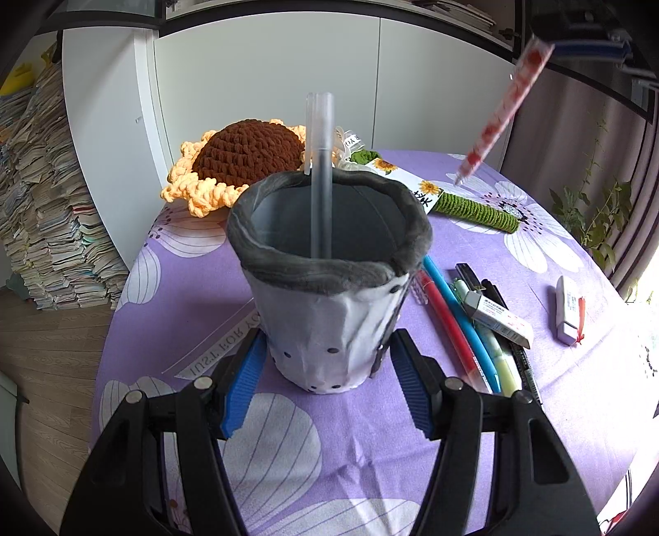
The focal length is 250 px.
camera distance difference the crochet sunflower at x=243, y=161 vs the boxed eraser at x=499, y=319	7.8 cm
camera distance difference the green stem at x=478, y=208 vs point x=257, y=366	14.3 cm
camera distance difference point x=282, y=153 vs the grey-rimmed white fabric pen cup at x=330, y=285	17.8 cm
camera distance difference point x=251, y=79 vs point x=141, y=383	30.4 cm
